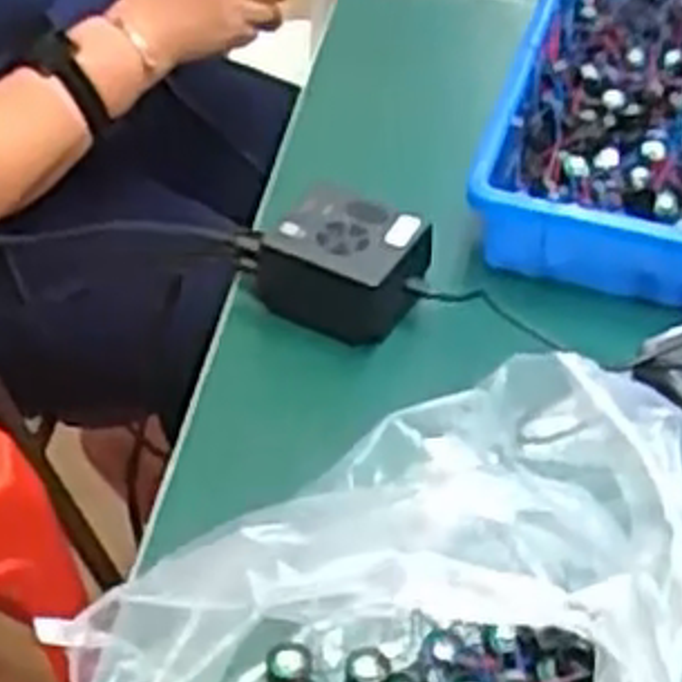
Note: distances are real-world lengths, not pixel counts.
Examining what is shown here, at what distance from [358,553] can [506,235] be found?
0.394m

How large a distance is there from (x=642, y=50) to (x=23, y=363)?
56.8 centimetres

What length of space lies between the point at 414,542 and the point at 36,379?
0.796m

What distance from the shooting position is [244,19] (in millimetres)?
1190

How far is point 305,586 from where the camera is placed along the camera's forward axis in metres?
0.485

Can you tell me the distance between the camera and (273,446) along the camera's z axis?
2.828ft

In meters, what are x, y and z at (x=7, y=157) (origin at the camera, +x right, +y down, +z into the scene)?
(-0.243, -0.132, 1.097)

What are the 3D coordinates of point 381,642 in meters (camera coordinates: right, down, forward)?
(0.018, 0.140, 0.649)

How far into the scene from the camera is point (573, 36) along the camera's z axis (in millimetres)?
1038

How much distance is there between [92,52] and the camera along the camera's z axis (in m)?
1.125

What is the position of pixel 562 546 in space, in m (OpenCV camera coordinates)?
(0.077, 0.072, 0.487)

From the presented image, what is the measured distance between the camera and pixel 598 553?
48.6 cm

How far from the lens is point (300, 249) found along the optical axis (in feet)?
2.683

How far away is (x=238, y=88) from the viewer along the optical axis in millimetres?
1521

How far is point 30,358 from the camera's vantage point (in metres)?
1.216
